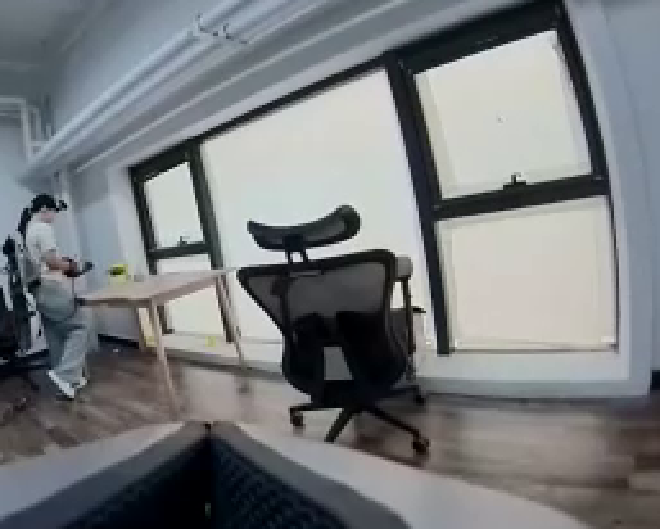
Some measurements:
depth at the spot at <21, 424>: 6.1 feet
camera-to-spot at <78, 440> distance: 5.7 feet
line length the spot at <78, 440> to the spot at <150, 163>: 7.7 feet
the spot at <150, 163> camera range: 10.1 feet
sensor-to-spot at <407, 104> distance: 6.6 feet
estimated depth of the spot at <306, 91>: 7.5 feet
the spot at <93, 319> camera range: 11.8 feet
distance from camera to the spot at <445, 353>: 7.3 feet
